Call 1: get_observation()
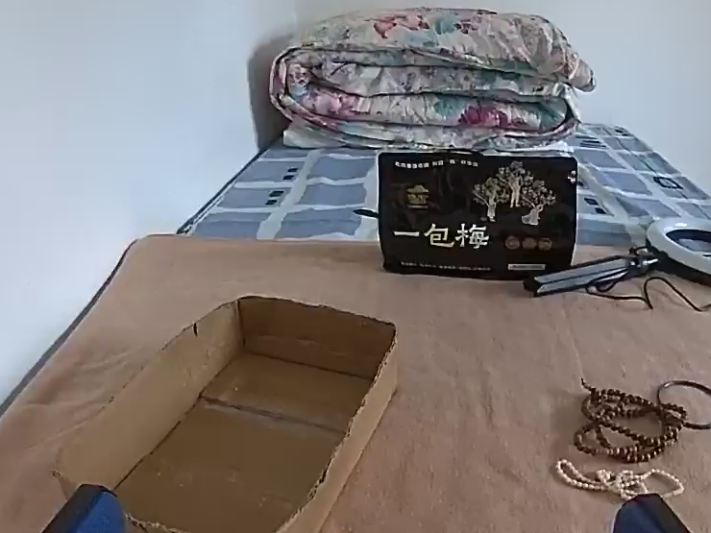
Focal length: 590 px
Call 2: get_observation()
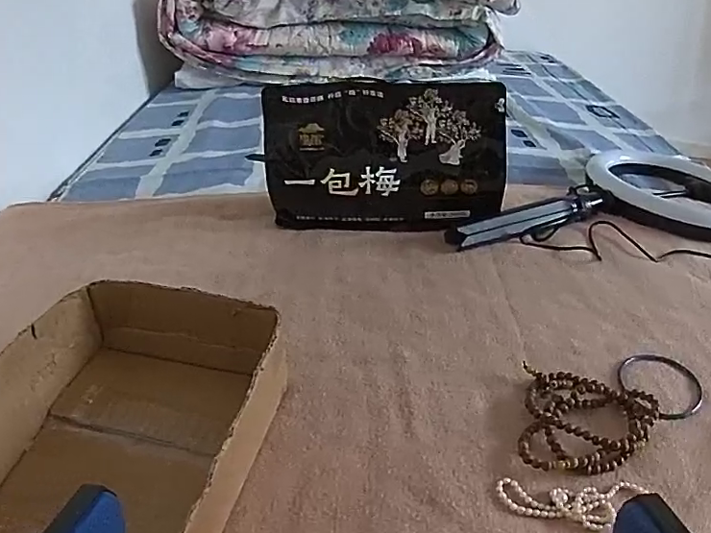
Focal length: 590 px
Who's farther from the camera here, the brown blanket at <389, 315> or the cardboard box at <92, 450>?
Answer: brown blanket
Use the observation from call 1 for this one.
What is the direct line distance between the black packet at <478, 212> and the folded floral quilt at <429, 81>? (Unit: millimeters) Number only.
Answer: 724
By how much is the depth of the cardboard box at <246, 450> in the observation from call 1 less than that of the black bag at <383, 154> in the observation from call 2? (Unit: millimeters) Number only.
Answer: 110
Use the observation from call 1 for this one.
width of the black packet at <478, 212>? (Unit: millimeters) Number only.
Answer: 150
